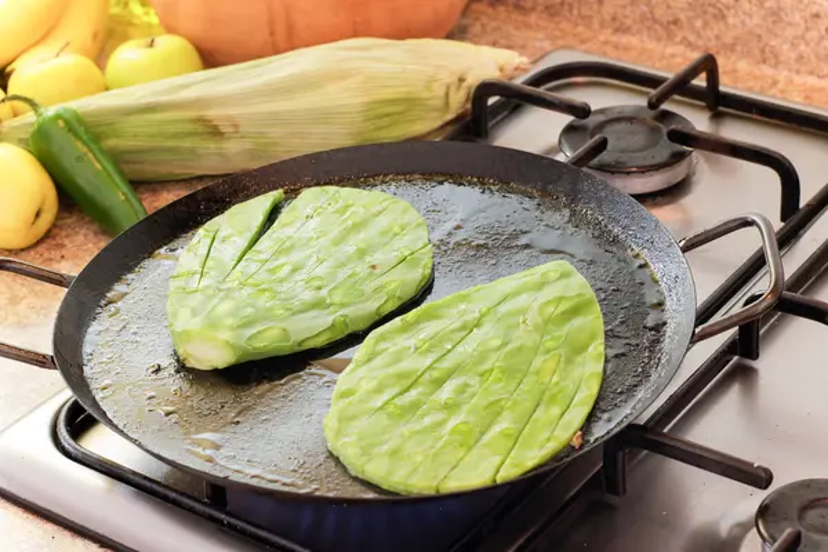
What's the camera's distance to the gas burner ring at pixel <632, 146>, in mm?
Roughly 1214 millimeters
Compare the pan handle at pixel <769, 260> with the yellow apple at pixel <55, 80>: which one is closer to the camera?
The pan handle
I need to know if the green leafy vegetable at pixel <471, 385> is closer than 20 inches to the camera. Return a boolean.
False
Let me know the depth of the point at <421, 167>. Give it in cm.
Roughly 116.3 centimeters
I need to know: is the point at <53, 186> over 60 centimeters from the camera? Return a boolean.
True
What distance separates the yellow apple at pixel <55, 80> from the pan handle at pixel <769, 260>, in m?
Roughly 0.576 meters
